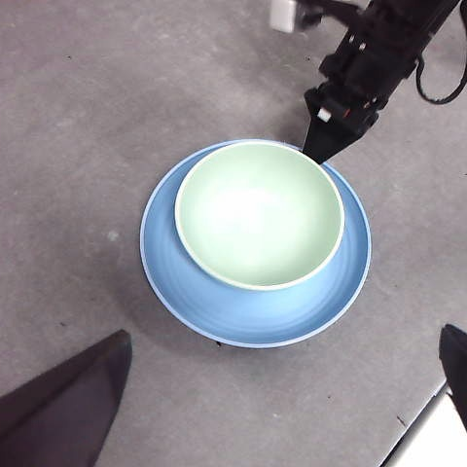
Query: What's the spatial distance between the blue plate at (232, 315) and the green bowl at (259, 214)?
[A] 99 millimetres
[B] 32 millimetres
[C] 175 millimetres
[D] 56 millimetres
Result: [A] 99 millimetres
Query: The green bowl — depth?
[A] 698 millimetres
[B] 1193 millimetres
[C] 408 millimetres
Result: [C] 408 millimetres
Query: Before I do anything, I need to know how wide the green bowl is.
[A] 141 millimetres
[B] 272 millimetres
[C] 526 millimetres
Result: [A] 141 millimetres
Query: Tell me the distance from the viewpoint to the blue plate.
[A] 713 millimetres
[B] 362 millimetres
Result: [B] 362 millimetres
